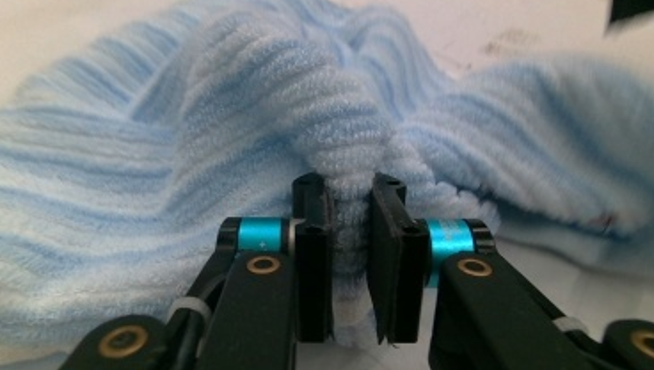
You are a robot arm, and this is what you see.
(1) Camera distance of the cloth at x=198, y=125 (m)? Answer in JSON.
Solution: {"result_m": 0.124}
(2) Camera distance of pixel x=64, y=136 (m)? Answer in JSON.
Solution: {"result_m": 0.149}
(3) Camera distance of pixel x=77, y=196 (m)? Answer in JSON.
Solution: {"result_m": 0.131}
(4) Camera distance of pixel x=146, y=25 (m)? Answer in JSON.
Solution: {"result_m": 0.185}
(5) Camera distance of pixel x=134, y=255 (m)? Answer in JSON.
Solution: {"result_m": 0.110}
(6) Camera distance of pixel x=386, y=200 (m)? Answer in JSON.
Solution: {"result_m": 0.092}
